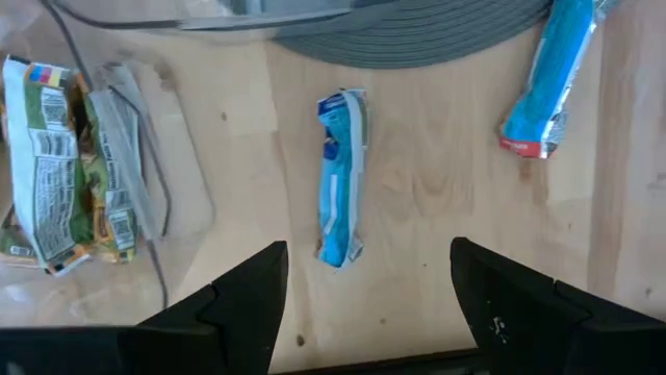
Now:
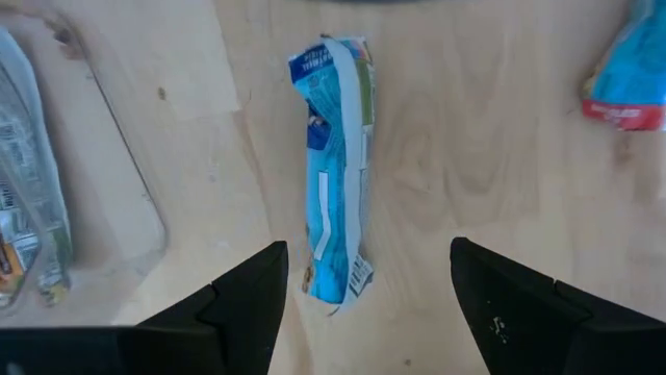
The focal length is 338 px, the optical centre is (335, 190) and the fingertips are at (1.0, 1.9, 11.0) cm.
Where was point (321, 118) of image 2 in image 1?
[334, 139]
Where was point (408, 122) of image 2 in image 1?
[390, 145]
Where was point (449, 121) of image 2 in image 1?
[416, 146]
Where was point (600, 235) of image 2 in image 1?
[513, 227]
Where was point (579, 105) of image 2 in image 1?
[497, 140]
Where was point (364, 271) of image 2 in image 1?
[356, 245]
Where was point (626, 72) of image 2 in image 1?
[520, 121]
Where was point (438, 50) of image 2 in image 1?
[411, 101]
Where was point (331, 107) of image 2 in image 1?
[342, 132]
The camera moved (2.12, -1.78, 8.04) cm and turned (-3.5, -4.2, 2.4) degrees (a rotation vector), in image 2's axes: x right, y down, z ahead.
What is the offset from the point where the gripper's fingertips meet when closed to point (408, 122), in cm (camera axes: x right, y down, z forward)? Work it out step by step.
Same point in image 1: (390, 145)
Lens distortion: small
Corrected for the turn = (390, 145) rotated by (3.5, 4.2, -2.4) degrees = (414, 120)
Parallax in x = 414 - 408 = 6 px, too small to triangulate
Depth: about 16.6 cm
Right of the camera = (x - centre x) * depth / focal length = (408 - 335) * 16.6 / 338 = 3.6 cm
Down from the camera = (y - centre y) * depth / focal length = (122 - 190) * 16.6 / 338 = -3.3 cm
From the fingertips = (right, down, depth) - fingertips = (3.6, -3.3, 16.6) - (1.0, 1.9, 11.0) = (2.6, -5.2, 5.6) cm
Between the fingers? no
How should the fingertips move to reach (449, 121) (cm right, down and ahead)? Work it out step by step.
Same point in image 1: (416, 146)
Lens distortion: small
Corrected for the turn = (416, 146) rotated by (3.5, 4.2, -2.4) degrees = (441, 120)
Parallax in x = 441 - 449 = -8 px, too small to triangulate
Depth: about 16.5 cm
Right of the camera = (x - centre x) * depth / focal length = (449 - 335) * 16.5 / 338 = 5.6 cm
Down from the camera = (y - centre y) * depth / focal length = (121 - 190) * 16.5 / 338 = -3.4 cm
From the fingertips = (right, down, depth) - fingertips = (5.6, -3.4, 16.5) - (1.0, 1.9, 11.0) = (4.6, -5.3, 5.5) cm
Between the fingers? no
